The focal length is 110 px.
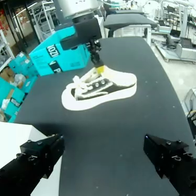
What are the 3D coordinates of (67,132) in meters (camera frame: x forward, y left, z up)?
(0.326, 0.097, -0.106)

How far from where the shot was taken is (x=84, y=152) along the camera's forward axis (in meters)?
0.275

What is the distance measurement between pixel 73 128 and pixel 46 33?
13.390 ft

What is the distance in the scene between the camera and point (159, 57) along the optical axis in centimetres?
173.7

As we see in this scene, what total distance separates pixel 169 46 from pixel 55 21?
140.28 inches

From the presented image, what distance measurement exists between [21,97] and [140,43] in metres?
1.395

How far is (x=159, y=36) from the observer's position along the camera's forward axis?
228.9cm

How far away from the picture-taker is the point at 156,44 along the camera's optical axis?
1.930 m

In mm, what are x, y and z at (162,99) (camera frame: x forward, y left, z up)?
(331, -216, -5)

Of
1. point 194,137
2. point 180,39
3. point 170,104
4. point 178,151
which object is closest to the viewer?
point 178,151

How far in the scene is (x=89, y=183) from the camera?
216 millimetres

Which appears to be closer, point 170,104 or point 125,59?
point 170,104

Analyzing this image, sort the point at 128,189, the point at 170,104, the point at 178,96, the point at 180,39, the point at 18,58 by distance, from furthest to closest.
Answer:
the point at 18,58 → the point at 180,39 → the point at 178,96 → the point at 170,104 → the point at 128,189

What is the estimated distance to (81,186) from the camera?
21.3 centimetres

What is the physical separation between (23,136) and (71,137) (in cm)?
15.5

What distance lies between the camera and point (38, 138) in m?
0.198

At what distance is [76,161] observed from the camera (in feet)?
0.859

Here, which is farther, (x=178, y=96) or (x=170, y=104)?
(x=178, y=96)

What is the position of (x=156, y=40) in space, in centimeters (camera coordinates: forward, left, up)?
(209.5, -136.6, 135.5)

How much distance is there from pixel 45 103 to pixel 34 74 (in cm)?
185.7

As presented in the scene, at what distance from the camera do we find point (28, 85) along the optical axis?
1.571 metres

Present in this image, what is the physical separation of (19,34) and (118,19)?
3.022 m
